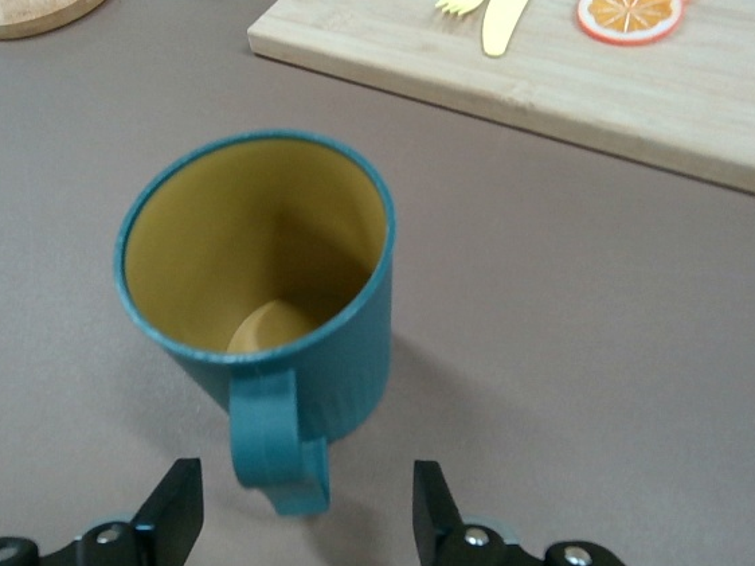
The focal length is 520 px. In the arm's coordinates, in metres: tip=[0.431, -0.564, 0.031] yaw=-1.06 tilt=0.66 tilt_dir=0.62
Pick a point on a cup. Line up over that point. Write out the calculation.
Cup: at (255, 249)
Going straight down, the gripper lands at: (306, 502)
Gap right in the image ≈ -0.021 m
Gap up in the image ≈ 0.099 m
Image right, in the arm's axes = (cos(yaw), sin(yaw)) = (cos(-1.06), sin(-1.06)) = (0.489, -0.872)
Image up, in the arm's axes = (-sin(yaw), cos(yaw)) = (0.872, 0.489)
Move = gap right · image right + gap up · image up = -0.021 · (0.489, -0.872) + 0.099 · (0.872, 0.489) = (0.076, 0.067) m
Goal = tip + move = (0.431, -0.564) + (0.076, 0.067) = (0.507, -0.497) m
Length of the move = √(0.076² + 0.067²) = 0.101 m
Lined up before moving (within 0.02 m)? 0.101 ≥ 0.02, so no
